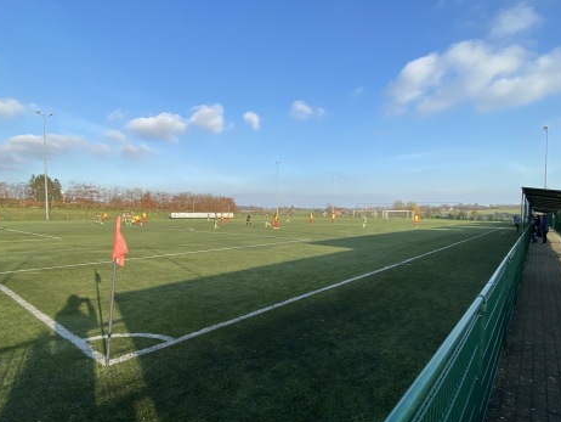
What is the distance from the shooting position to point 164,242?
20.5 metres

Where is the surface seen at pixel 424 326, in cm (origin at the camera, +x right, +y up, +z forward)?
(250, -204, 636)

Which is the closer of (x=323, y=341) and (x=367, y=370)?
(x=367, y=370)

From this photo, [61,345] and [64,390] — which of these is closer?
[64,390]

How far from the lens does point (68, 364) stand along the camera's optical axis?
4284 millimetres

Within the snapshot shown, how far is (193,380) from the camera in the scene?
4008mm

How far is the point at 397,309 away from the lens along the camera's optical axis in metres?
7.37

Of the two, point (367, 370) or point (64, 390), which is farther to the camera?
point (367, 370)

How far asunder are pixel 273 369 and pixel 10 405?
288 centimetres

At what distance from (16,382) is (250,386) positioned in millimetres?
2717

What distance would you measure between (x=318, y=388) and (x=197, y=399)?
1355 mm

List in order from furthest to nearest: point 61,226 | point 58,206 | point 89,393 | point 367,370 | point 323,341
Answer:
point 58,206
point 61,226
point 323,341
point 367,370
point 89,393

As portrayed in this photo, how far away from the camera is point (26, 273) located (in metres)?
10.3

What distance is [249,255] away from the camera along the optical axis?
49.5ft

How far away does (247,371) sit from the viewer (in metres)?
4.29

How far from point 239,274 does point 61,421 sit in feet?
25.6

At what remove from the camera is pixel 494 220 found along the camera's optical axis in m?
79.4

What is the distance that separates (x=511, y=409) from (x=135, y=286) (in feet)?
26.4

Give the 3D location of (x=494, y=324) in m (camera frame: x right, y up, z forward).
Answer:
(2.50, -1.34, 4.33)

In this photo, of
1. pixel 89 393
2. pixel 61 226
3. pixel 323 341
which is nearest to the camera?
pixel 89 393

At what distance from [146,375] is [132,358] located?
22.8 inches

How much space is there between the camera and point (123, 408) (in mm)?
3383

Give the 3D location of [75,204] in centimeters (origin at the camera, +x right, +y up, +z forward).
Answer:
(-3868, 102, 6456)
